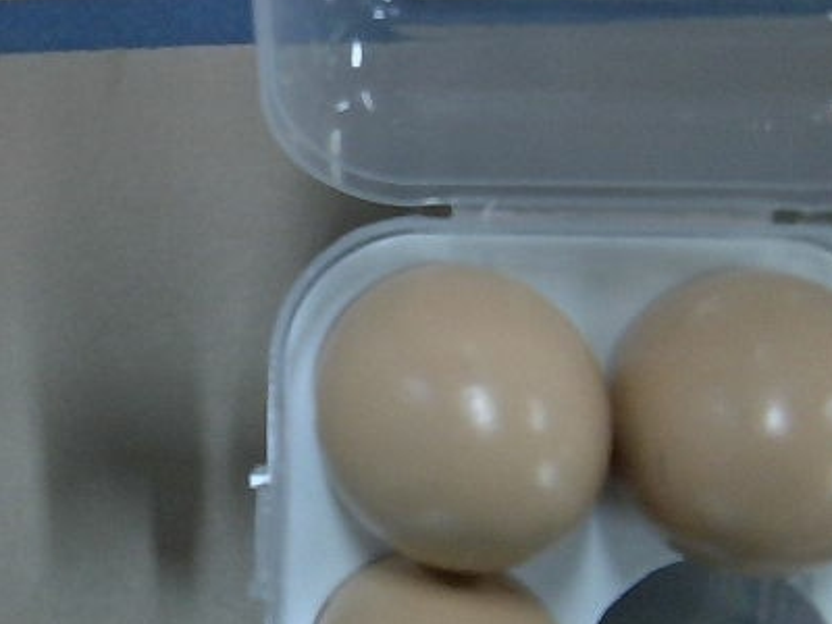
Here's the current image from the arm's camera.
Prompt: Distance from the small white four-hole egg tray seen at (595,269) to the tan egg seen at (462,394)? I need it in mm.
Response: 36

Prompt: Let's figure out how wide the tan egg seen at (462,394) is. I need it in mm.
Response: 39

